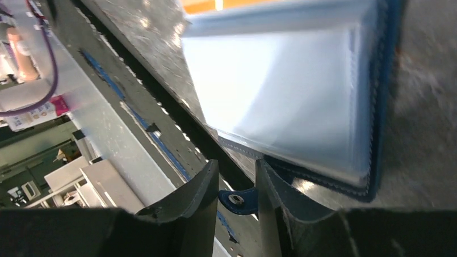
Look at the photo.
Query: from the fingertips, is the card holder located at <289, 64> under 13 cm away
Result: Yes
